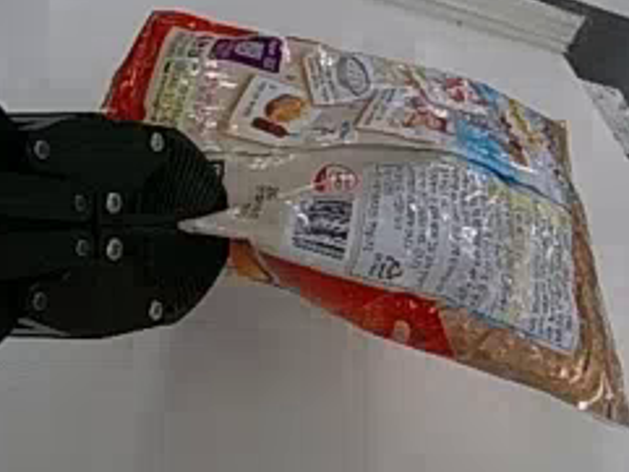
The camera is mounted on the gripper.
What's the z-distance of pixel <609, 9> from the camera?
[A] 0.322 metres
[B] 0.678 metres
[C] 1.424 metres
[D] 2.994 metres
D
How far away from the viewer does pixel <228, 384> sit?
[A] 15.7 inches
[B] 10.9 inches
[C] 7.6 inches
B
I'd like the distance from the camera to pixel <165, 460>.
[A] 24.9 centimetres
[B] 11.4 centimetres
A
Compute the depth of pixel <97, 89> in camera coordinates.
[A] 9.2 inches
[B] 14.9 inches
B
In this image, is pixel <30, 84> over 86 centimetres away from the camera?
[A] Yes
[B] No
B
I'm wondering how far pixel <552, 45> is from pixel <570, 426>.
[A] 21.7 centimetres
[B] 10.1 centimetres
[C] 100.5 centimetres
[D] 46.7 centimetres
D
